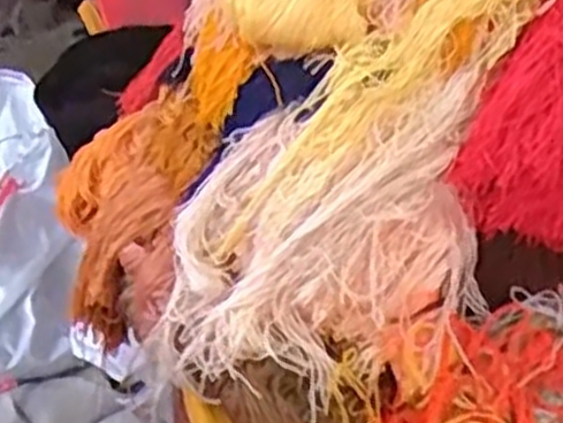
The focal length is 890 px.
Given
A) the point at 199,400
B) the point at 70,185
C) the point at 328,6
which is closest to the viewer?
the point at 328,6

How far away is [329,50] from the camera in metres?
0.58

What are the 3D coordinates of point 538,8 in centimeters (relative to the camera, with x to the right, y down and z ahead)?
(15.7, -12.6, 57.0)

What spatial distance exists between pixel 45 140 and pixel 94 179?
494 millimetres

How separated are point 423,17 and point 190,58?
7.56 inches

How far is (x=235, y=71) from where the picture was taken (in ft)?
2.02

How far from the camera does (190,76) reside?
67.6 centimetres

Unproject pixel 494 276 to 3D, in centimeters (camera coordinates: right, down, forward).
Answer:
(14.1, 4.3, 62.7)

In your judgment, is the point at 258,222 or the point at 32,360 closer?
the point at 258,222

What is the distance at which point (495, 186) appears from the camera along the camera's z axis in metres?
0.59

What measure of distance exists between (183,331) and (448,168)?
207mm

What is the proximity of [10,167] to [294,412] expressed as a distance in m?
0.77

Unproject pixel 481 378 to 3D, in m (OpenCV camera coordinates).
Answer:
(0.131, 0.111, 0.625)

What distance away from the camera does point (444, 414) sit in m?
0.61

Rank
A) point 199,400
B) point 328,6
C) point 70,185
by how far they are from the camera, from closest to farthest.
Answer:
point 328,6, point 199,400, point 70,185

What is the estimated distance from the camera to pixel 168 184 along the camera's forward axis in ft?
2.25

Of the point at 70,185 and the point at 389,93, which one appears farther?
the point at 70,185

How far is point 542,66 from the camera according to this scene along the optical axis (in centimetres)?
55.5

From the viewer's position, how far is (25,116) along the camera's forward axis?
4.334 feet

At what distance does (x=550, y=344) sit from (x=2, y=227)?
78.9cm

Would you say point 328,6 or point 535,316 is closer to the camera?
point 328,6

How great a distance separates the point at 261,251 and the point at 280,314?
4.3 cm

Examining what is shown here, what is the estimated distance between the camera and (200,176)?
0.64m
